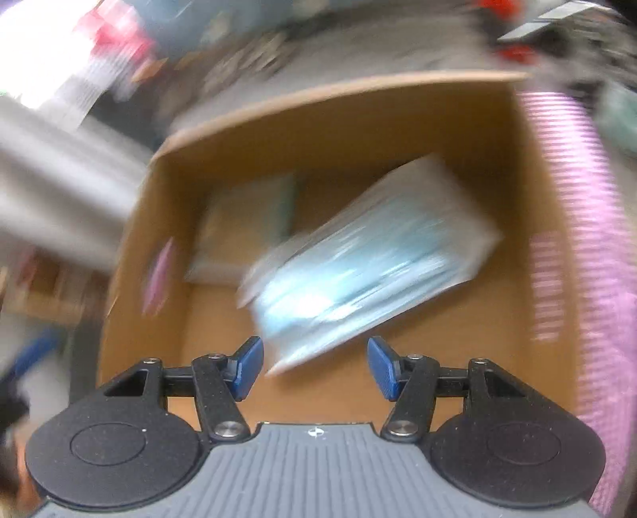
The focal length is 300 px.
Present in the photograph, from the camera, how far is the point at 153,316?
0.285 m

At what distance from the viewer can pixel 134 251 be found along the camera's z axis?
0.860 feet

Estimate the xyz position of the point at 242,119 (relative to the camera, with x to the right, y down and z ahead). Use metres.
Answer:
(-0.068, -0.139, 0.238)

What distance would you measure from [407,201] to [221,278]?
21.0cm

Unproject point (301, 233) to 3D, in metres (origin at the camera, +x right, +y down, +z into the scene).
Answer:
(-0.016, -0.038, 0.289)

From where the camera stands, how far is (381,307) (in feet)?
0.747

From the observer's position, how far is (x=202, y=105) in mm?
1359

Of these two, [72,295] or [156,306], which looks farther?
[72,295]

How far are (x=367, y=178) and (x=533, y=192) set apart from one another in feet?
0.528

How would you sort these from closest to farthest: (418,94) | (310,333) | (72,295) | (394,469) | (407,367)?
(394,469), (407,367), (418,94), (310,333), (72,295)

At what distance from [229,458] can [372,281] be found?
0.662ft

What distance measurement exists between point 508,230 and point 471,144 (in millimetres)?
83

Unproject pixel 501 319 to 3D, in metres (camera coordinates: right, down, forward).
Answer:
(0.146, 0.037, 0.202)

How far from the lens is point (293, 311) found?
256 mm

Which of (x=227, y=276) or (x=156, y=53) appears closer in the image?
(x=227, y=276)

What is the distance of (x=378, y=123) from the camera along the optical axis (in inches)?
8.88

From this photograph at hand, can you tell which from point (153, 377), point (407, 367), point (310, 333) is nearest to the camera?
point (153, 377)

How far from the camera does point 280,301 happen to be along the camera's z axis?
0.264 meters

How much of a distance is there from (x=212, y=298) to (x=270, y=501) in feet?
0.996

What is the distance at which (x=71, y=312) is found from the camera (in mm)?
572

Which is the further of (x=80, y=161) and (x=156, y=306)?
(x=80, y=161)

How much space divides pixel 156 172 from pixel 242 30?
148.2 centimetres

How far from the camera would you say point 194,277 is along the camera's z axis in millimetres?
332
